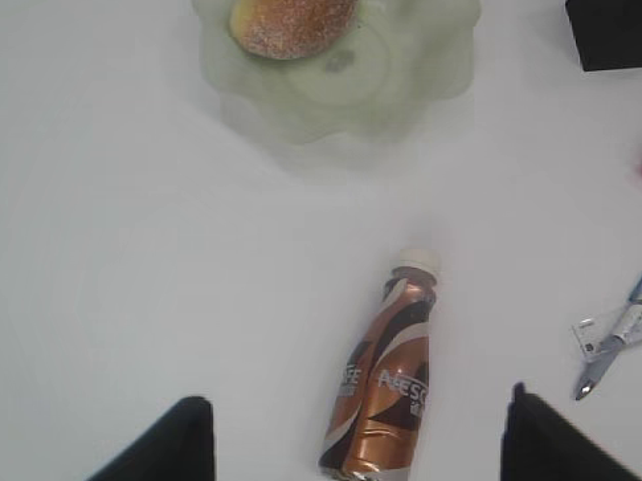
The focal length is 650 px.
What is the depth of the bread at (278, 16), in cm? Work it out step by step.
Physical size ≈ 9.3 cm
Opposite edges: (230, 16), (351, 16)
Size in the image = 351 - 230 = 121 px
Distance from the camera = focal length × physical size / size in the image = 650 × 9.3 / 121 = 50.0 cm
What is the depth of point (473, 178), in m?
0.518
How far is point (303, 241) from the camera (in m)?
0.491
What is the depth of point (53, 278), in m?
0.468
